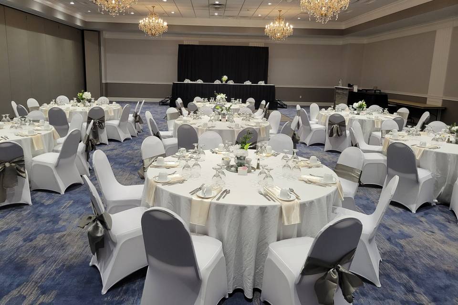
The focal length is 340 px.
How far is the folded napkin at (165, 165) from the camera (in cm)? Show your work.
Opposite edges: (150, 164), (178, 165)
True size ~ 29.6 cm
Apparent size = sqrt((178 - 150)**2 + (165 - 164)**2) = 28 px
Distance from the camera = focal length * true size / apparent size = 340 * 29.6 / 28 = 359.4 cm
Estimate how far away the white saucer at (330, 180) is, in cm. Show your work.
Opposite edges: (322, 180), (337, 180)
True size ~ 14.7 cm
Apparent size = 337 - 322 = 15 px
Distance from the camera = focal length * true size / apparent size = 340 * 14.7 / 15 = 333.2 cm
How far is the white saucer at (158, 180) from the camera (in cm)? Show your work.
Opposite edges: (153, 179), (171, 179)
True size ~ 16.5 cm
Apparent size = 171 - 153 = 18 px
Distance from the camera = focal length * true size / apparent size = 340 * 16.5 / 18 = 311.7 cm
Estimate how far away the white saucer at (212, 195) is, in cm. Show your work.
Opposite edges: (195, 194), (217, 194)
True size ~ 17.7 cm
Apparent size = 217 - 195 = 22 px
Distance from the camera = focal length * true size / apparent size = 340 * 17.7 / 22 = 273.5 cm
